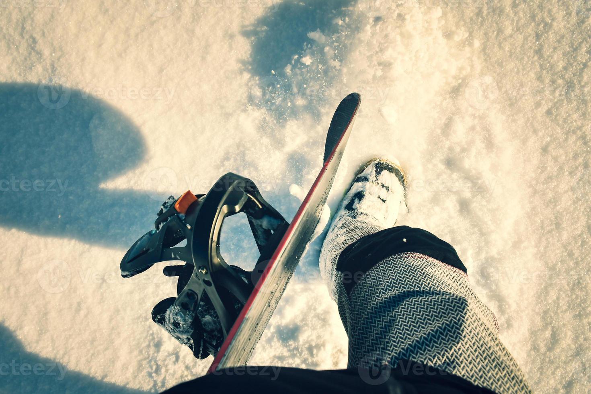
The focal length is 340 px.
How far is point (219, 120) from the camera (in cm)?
77.4
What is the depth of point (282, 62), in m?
0.765
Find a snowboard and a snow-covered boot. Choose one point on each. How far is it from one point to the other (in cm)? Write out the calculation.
Snowboard: pixel (286, 246), depth: about 51.7 cm
Snow-covered boot: pixel (363, 212), depth: about 72.8 cm
Offset across the image: about 16.3 cm
Depth offset = 72.8 - 51.7 = 21.1 cm
Distance = sqrt(offset across the image^2 + depth offset^2) = sqrt(16.3^2 + 21.1^2) = 26.7 cm
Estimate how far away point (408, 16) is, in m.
0.721
